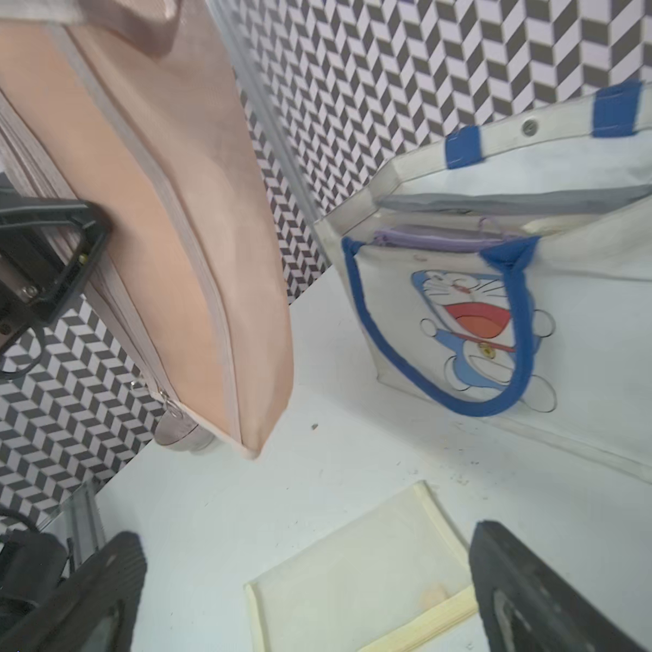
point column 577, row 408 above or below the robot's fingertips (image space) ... above
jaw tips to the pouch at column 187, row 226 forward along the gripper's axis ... 0.098 m
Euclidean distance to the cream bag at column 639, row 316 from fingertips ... 0.266 m
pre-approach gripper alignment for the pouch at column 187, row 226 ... 0.047 m left and 0.059 m up
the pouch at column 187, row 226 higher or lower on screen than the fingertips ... higher
